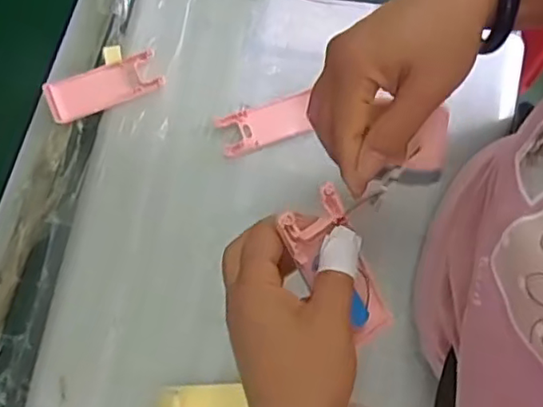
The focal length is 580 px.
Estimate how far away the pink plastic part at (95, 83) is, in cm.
55.2
